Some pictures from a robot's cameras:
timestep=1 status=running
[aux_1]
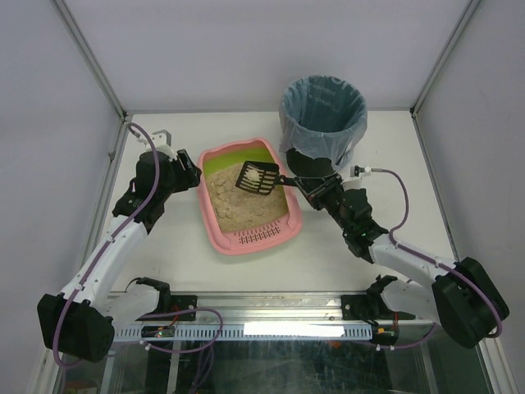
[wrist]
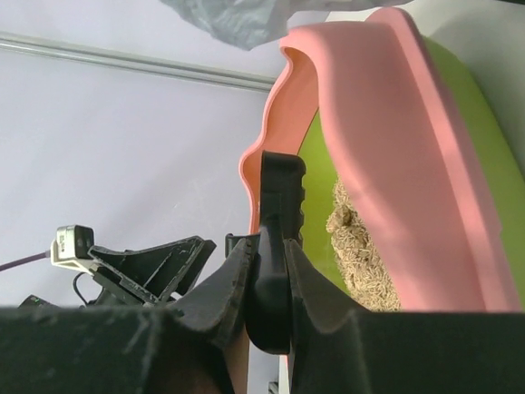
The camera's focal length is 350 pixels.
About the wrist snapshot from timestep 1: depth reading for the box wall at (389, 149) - 20.1 cm.
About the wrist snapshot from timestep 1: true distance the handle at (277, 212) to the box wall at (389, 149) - 7.4 cm.
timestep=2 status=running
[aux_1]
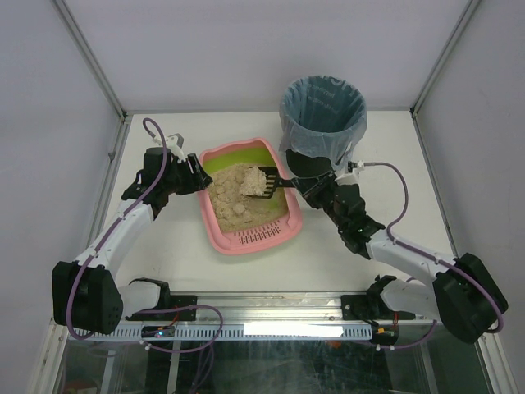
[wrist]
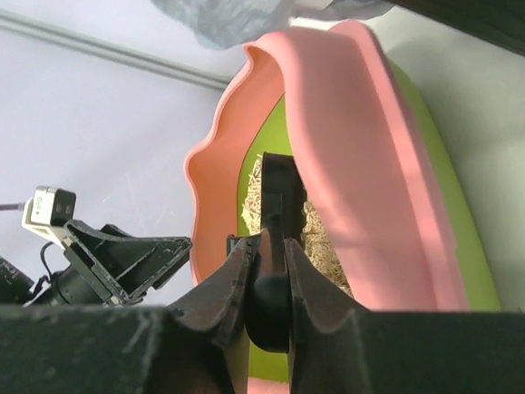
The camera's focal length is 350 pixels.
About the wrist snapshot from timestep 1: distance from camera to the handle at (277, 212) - 20.4 cm.
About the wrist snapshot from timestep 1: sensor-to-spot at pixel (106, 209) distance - 78.0 cm.
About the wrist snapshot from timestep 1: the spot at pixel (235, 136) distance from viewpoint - 88.4 cm.
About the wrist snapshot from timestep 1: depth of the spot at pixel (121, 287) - 37.7 cm.
